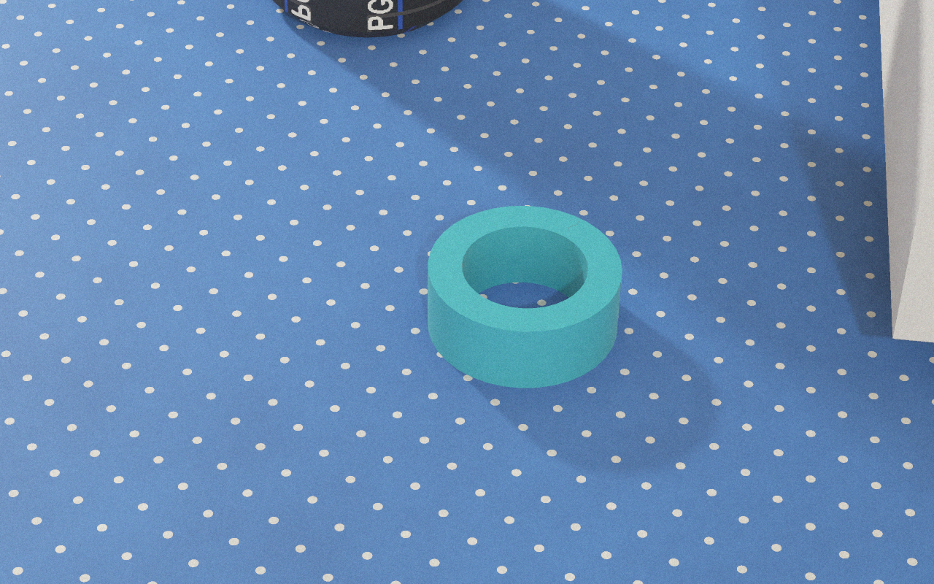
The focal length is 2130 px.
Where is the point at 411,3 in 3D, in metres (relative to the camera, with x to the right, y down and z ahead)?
(-0.017, -0.086, 0.637)

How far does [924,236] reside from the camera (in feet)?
1.634

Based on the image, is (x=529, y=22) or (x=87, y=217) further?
(x=529, y=22)

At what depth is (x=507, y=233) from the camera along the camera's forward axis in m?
0.551

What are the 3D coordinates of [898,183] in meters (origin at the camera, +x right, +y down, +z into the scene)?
(0.109, -0.027, 0.538)

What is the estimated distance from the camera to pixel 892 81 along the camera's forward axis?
576mm

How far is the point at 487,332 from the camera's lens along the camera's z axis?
0.523m

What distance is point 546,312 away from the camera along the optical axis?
526 millimetres

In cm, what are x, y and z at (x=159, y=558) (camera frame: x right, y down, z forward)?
(-7.1, 6.1, 48.8)

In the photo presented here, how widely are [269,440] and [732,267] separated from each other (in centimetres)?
13.7

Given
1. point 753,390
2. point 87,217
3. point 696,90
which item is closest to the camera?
point 753,390

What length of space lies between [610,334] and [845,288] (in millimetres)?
69

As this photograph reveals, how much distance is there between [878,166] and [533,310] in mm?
133

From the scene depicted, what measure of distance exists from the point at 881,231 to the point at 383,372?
0.481 feet

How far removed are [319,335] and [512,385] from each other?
0.173ft

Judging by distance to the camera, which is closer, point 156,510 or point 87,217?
point 156,510

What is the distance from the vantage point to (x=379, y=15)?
0.636 meters

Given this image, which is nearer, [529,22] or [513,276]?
[513,276]

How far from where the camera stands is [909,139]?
1.719 feet

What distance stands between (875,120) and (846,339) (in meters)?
0.097

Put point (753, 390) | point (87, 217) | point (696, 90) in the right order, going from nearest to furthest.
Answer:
point (753, 390) → point (87, 217) → point (696, 90)

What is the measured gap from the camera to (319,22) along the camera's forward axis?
2.102 ft

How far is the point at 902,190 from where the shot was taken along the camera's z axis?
52.9 centimetres
